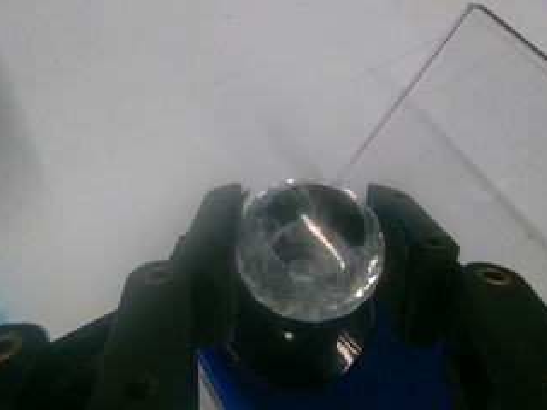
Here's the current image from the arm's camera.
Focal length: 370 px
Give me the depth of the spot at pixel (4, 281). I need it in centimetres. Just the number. 15.7
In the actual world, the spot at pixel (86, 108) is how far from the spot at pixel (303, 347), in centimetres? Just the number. 16.9
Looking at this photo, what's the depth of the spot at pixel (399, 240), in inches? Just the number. 3.3
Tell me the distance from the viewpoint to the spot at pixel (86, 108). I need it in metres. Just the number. 0.196
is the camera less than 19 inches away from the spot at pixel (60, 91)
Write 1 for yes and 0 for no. 1
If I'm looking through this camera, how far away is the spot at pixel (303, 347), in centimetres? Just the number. 10.2
